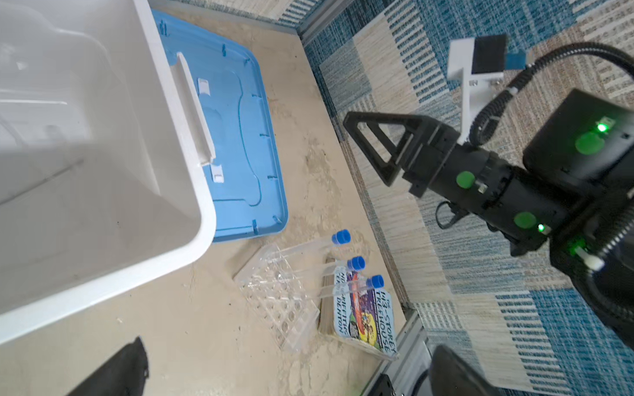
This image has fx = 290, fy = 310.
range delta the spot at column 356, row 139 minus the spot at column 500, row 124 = -28 cm
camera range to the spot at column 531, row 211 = 28 cm
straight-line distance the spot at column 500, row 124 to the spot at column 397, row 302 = 41 cm
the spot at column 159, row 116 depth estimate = 23 cm
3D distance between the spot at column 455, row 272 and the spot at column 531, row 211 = 45 cm
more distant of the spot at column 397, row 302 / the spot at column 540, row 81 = the spot at column 397, row 302
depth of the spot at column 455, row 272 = 69 cm
